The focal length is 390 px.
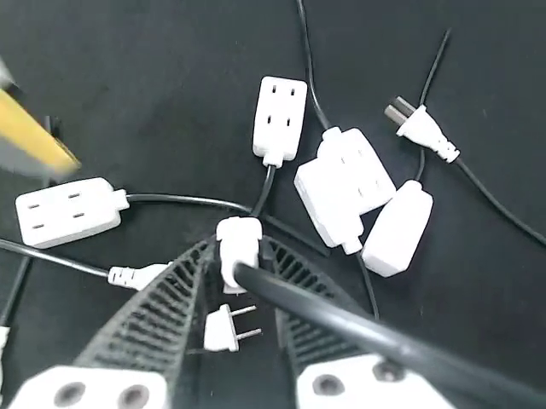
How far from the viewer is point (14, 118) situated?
0.145m

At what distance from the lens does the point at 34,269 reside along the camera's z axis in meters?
0.228

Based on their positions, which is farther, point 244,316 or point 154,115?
point 154,115

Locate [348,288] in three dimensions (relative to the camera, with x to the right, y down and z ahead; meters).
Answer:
(0.046, 0.052, 0.224)

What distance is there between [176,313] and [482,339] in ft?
0.629

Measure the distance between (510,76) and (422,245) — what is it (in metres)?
0.143

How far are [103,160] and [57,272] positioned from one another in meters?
0.073

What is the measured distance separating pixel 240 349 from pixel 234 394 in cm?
2.2

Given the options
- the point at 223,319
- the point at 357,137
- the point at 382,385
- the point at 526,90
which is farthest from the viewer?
the point at 526,90

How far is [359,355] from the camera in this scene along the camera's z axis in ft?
0.271

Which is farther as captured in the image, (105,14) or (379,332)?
(105,14)

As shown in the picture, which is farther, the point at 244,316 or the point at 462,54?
the point at 462,54

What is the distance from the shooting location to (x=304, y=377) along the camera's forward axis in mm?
76

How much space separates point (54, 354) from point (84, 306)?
29 mm

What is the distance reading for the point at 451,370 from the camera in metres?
0.075

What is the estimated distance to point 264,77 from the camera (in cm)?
27.1

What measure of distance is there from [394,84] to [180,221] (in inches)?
6.76

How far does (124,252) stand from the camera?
231 mm

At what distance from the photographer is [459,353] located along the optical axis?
21.3 centimetres

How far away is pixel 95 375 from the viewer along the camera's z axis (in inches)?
2.93

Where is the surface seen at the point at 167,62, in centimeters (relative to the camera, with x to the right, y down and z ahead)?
(-7.1, -9.6, 27.5)

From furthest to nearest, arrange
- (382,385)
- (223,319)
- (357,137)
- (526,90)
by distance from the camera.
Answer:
(526,90), (357,137), (223,319), (382,385)

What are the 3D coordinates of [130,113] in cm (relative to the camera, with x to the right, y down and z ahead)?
(-9.3, -5.7, 26.1)
